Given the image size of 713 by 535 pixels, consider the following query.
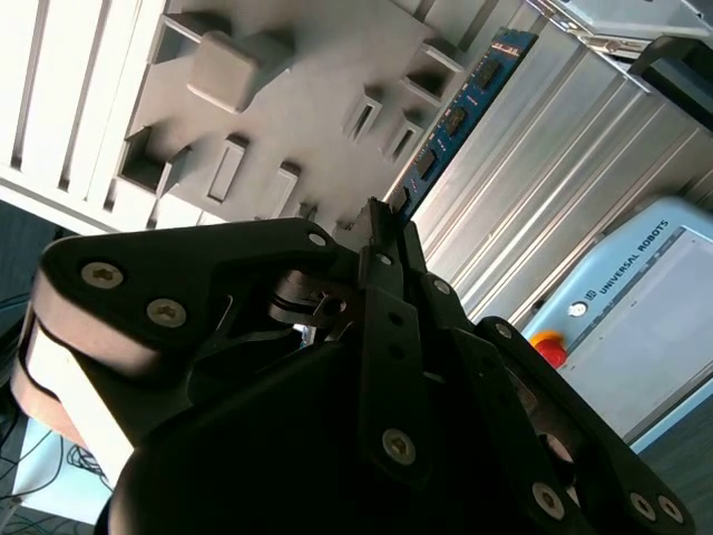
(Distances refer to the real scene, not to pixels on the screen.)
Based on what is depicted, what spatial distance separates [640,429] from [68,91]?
0.664 m

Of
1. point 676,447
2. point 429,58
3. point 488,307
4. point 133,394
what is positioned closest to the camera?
point 133,394

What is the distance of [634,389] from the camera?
1.546 ft

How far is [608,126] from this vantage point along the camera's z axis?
35.5 centimetres

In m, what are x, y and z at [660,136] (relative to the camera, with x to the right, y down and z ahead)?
(0.251, -0.105, 0.359)

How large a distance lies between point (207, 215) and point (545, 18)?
0.313m

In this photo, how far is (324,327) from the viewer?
11.3 centimetres

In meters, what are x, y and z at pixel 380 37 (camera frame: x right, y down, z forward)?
(0.018, -0.165, 0.320)

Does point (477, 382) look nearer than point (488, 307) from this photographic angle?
Yes

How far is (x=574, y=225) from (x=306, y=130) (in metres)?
0.254

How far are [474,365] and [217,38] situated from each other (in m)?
0.183

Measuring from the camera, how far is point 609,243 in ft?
1.224

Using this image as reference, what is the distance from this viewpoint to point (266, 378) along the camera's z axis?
0.247 ft

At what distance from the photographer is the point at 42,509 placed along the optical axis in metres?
1.793

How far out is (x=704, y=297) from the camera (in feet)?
1.350

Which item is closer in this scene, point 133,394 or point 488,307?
point 133,394

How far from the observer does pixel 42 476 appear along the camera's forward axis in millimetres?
1672

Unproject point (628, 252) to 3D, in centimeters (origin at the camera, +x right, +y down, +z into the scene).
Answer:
(23.4, -1.0, 37.5)

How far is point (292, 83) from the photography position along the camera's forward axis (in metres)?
0.335

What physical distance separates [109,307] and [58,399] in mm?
29

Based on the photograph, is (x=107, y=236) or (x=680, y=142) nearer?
(x=107, y=236)

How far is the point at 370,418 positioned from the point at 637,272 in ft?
1.324

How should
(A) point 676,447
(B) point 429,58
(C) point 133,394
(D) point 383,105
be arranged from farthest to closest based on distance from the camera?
(A) point 676,447 > (D) point 383,105 > (B) point 429,58 > (C) point 133,394
